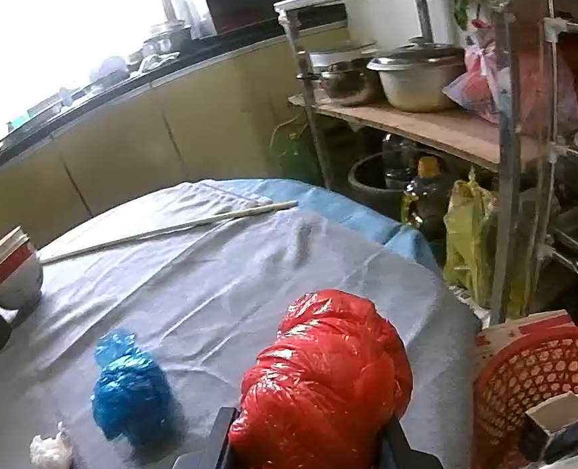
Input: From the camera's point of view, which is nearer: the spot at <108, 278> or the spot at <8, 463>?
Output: the spot at <8, 463>
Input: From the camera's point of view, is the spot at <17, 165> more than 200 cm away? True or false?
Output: False
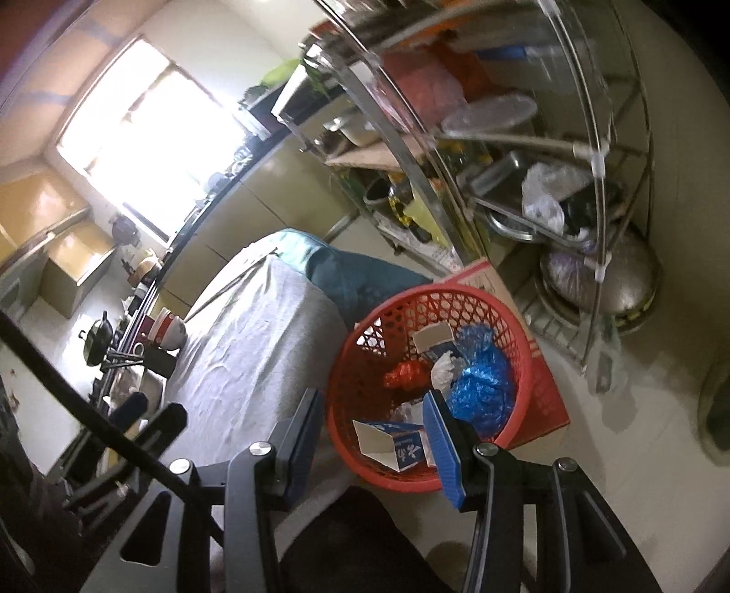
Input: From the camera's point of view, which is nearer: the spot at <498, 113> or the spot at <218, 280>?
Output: the spot at <498, 113>
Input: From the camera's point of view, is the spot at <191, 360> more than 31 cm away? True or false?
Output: True
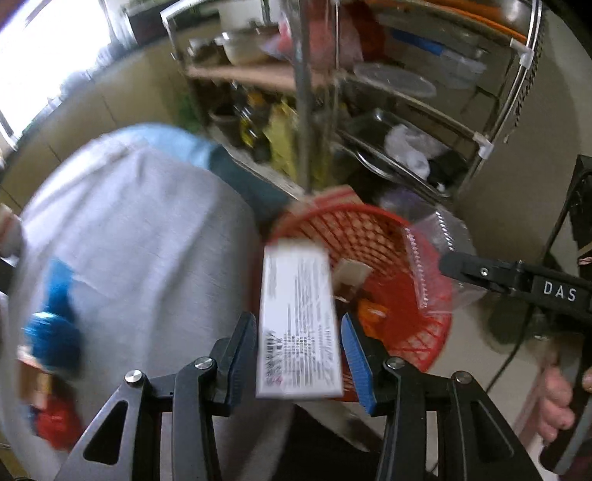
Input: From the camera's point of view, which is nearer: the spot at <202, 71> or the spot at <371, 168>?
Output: the spot at <371, 168>
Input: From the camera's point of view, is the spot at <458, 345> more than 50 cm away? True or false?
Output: True
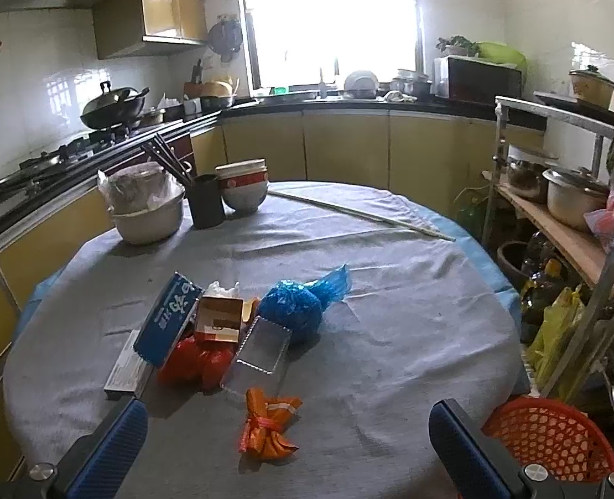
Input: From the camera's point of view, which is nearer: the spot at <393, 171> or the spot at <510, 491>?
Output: the spot at <510, 491>
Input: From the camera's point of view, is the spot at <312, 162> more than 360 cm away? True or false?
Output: False
